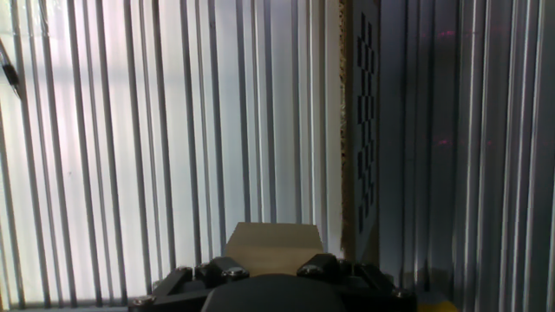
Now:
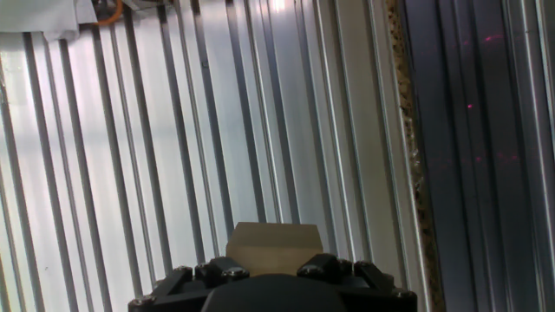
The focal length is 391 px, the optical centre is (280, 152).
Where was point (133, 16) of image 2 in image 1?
out of view
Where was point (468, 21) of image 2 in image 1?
[429, 16]
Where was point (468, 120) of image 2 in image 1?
[417, 97]
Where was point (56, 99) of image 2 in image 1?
[89, 38]
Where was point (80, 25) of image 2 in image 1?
out of view
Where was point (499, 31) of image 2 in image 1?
[452, 28]
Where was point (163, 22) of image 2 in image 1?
out of view
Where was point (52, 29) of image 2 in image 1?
out of view
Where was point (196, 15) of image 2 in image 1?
out of view
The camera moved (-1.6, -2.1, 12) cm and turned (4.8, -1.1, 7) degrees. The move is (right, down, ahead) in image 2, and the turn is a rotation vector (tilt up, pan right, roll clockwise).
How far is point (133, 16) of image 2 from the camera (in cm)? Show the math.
Match in image 1: out of view, so can't triangulate
Estimated depth ≈ 45.6 cm
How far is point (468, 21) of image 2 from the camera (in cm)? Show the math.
Match in image 1: (429, 16)
Lens distortion: small
Without the rotation = (429, 16) rotated by (-4.8, 1.1, -7) degrees = (418, 34)
Shift in x = 418 − 468 = -50 px
Pixels from centre = 418 − 280 = 138 px
Depth = (focal length × move right − pixels from centre × move ahead) / shift = (391 × (-1.6) − 138 × 12) / (-50) = (-625.6 − 1656) / (-50) = -2281.6 / (-50) = 45.6 cm
